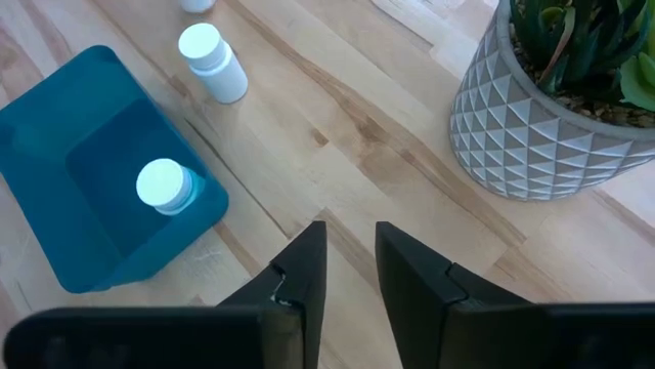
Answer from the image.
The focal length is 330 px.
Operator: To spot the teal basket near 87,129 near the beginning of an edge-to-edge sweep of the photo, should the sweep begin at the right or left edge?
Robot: left
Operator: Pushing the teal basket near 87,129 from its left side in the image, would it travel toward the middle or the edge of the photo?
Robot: the middle
